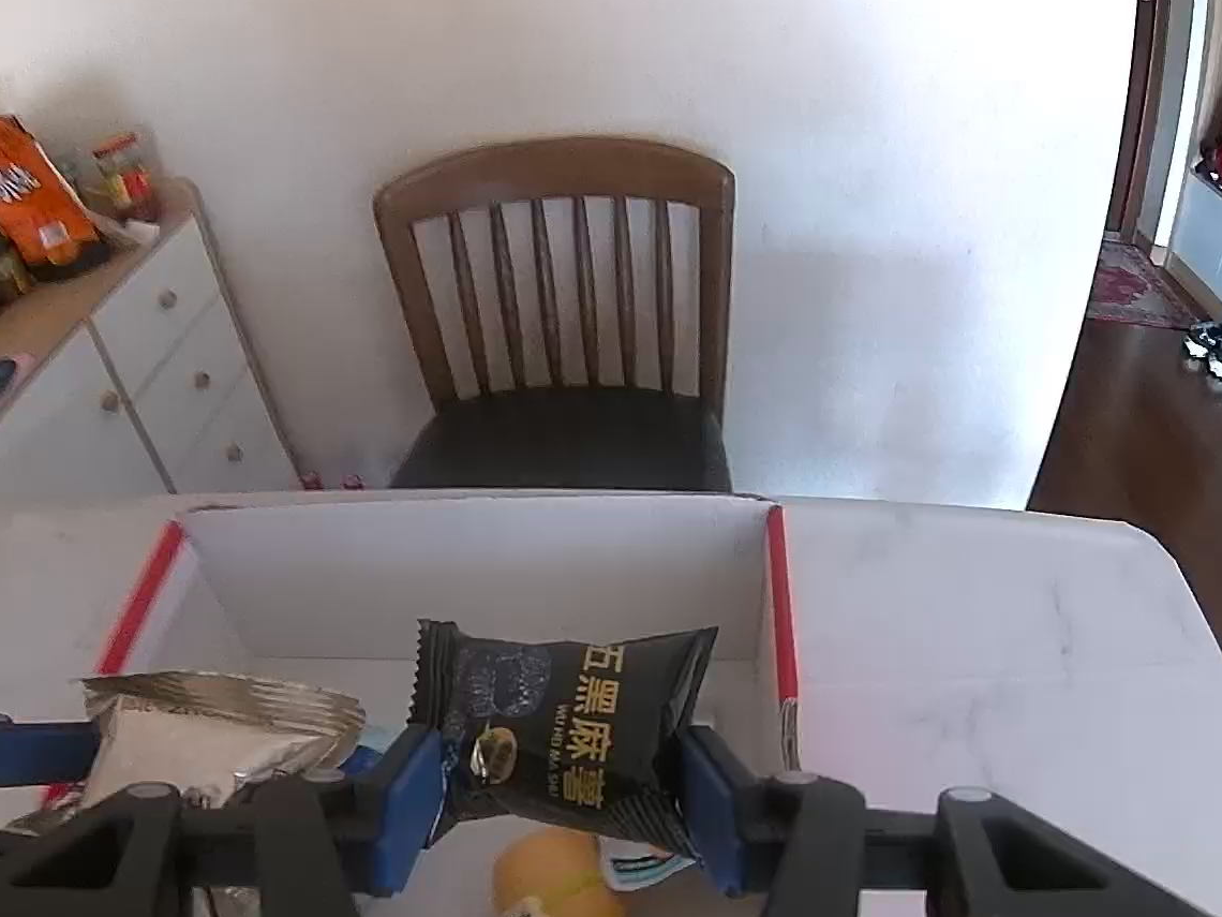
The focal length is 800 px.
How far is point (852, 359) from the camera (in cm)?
111.8
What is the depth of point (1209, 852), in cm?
27.8
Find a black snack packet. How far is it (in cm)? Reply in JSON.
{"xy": [568, 724], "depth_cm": 14.4}
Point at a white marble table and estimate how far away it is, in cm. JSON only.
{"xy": [1009, 661], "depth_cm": 37.5}
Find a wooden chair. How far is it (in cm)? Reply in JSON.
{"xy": [560, 306], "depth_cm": 107.8}
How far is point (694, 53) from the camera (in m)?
0.818
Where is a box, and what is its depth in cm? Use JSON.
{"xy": [472, 562], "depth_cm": 36.0}
